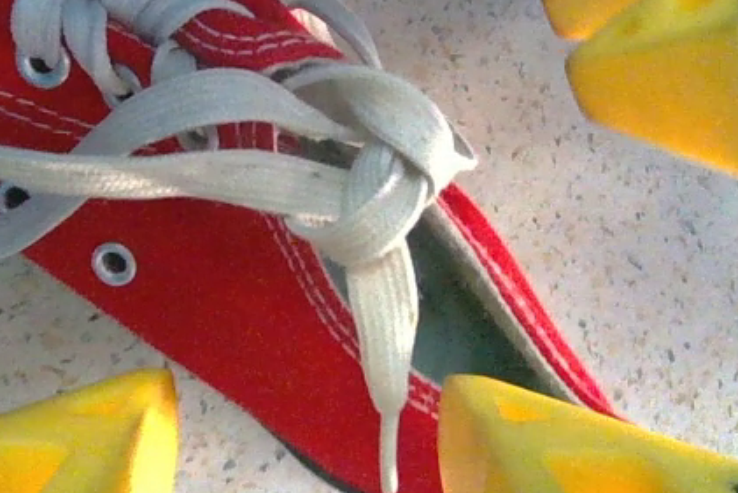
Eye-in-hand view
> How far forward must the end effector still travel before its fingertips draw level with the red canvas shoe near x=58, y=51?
0.040 m
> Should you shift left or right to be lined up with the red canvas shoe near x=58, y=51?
left
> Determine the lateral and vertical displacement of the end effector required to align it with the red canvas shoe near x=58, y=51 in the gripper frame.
left by 0.041 m; up by 0.038 m
